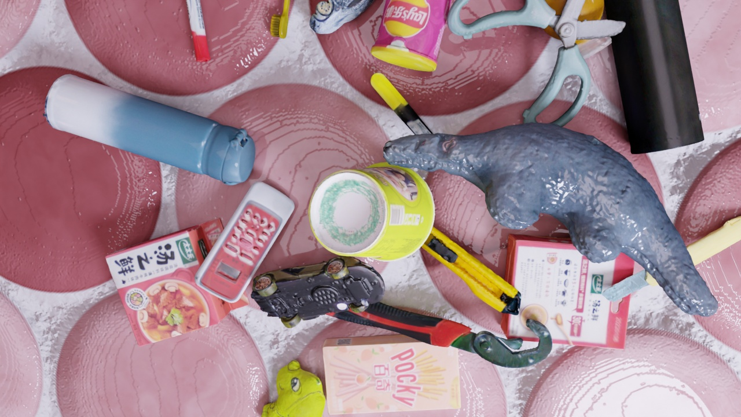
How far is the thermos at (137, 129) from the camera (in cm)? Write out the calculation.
Edge pixels: (46, 96), (253, 163)
Actual span across the view ≈ 24.0 cm
Span in pixels = √((253 - 46)² + (163 - 96)²) = 218 px
Focal length ≈ 530 px
Depth = focal length · actual span / span in pixels = 530 · 24.0 / 218 = 58.3 cm
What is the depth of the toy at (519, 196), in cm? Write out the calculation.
Edge pixels: (384, 145), (717, 303)
Actual span across the view ≈ 37.6 cm
Span in pixels = √((717 - 384)² + (303 - 145)²) = 369 px
Depth = focal length · actual span / span in pixels = 530 · 37.6 / 369 = 54.0 cm
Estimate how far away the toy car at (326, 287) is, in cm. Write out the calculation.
Edge pixels: (258, 304), (381, 276)
Actual span across the view ≈ 14.0 cm
Span in pixels = √((381 - 258)² + (304 - 276)²) = 126 px
Depth = focal length · actual span / span in pixels = 530 · 14.0 / 126 = 58.9 cm
